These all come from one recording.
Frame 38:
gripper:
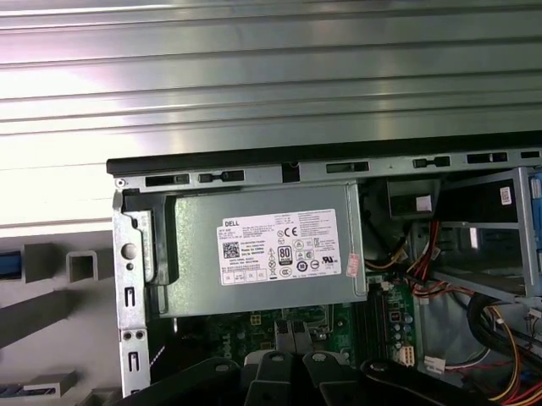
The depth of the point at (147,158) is 8.0 in.
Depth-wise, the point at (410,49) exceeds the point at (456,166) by 7.0 in.
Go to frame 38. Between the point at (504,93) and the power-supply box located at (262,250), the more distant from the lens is the point at (504,93).
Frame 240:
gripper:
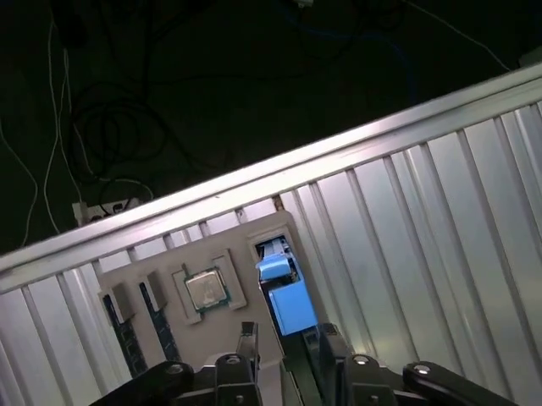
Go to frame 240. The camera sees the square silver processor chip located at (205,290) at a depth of 12.8 in.
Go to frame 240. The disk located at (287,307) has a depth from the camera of 7.3 in.
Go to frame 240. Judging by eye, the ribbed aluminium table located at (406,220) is 13.5 in from the camera.
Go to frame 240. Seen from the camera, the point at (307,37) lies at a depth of 45.4 in.
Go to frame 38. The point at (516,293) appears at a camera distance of 9.0 in.
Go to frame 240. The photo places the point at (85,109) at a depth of 46.3 in.
